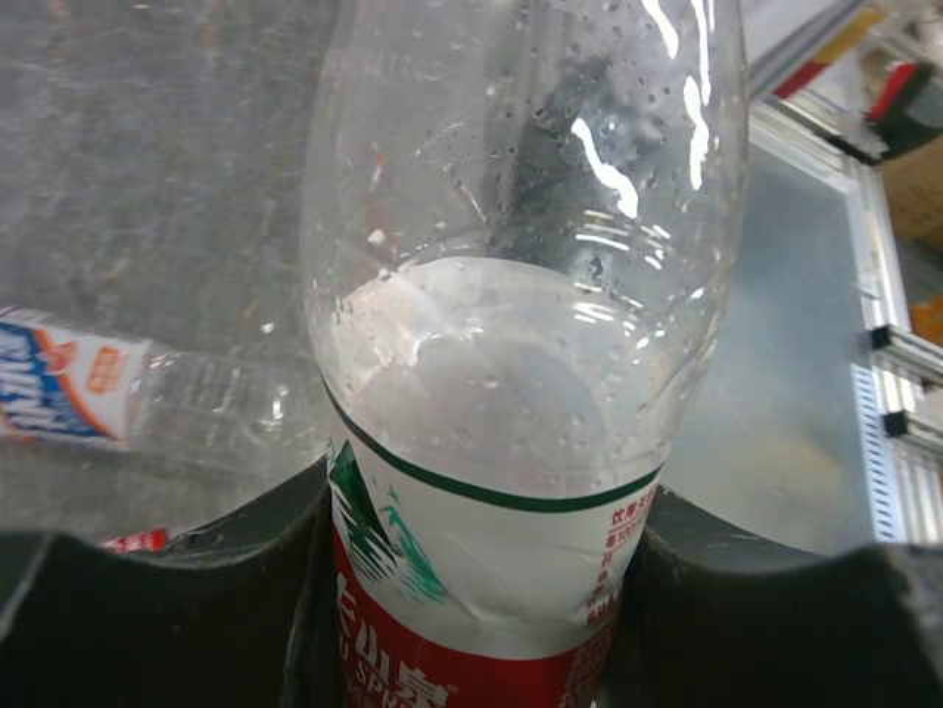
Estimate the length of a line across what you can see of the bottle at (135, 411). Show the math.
Actual size ≈ 6.0 cm
Edge pixels: (129, 451), (146, 340)
Size in the image = sqrt((146 - 129)^2 + (451 - 340)^2) = 112 px
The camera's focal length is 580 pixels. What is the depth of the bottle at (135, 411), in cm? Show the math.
Distance = focal length * actual size / size in the image = 580 * 6.0 / 112 = 31.1 cm
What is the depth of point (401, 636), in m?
0.078
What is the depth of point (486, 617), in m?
0.073
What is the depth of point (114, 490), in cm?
33.4
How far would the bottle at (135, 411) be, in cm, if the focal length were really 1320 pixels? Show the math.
Distance = focal length * actual size / size in the image = 1320 * 6.0 / 112 = 70.7 cm
